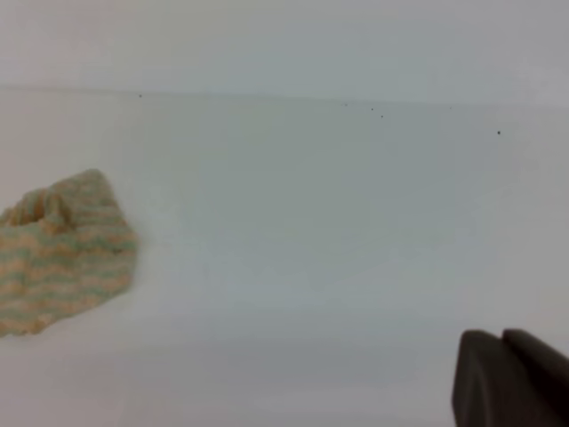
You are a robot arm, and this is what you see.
- I'd like the distance from the camera to the rag at pixel (58, 250). Measure in centimetres.
= 35
- what is distance of the worktop at pixel (338, 231) to the camera
Measure in centimetres.
= 43
- Depth ordering question: the surface at (89, 302) in front of the surface at (382, 166) relative to the camera?
= Yes.
- Does the surface at (22, 32) lie farther from the camera than the surface at (401, 271)?
= Yes.
- Compute the depth of the surface at (567, 326) in camera coordinates. Measure in centimetres.
= 37
- Compare the surface at (464, 230) with the surface at (104, 27): which one is closer to the camera?
= surface at (464, 230)
- The rag at pixel (58, 250) to the worktop at pixel (338, 231), how far, in centimetres?
= 21
